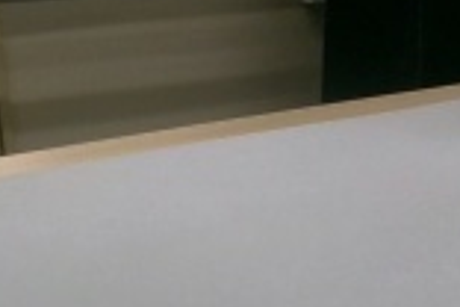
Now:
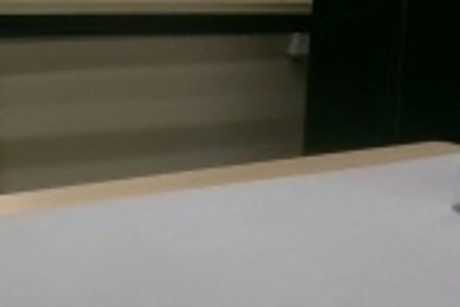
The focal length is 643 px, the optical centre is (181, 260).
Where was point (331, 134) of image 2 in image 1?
[351, 83]
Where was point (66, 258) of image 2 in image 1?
[88, 214]
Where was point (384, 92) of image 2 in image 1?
[405, 37]
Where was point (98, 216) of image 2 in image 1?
[119, 171]
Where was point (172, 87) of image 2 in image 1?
[185, 41]
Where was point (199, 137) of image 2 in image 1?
[214, 92]
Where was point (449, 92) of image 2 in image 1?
out of view
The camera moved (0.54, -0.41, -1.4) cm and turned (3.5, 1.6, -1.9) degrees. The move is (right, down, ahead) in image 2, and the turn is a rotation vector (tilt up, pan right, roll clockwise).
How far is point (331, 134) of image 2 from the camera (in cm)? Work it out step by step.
Same point in image 1: (351, 83)
Lens distortion: small
With the camera's turn undone = (351, 83) rotated by (-3.5, -1.6, 1.9) degrees = (335, 131)
Disparity in x = 335 - 331 = 4 px, too small to triangulate
Depth ~ 156.1 cm
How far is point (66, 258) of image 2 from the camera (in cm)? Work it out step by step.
Same point in image 1: (88, 214)
Lens distortion: small
With the camera's turn undone = (88, 214) rotated by (-3.5, -1.6, 1.9) degrees = (71, 250)
Disparity in y = 250 - 258 = -8 px, too small to triangulate
Depth ~ 38.6 cm
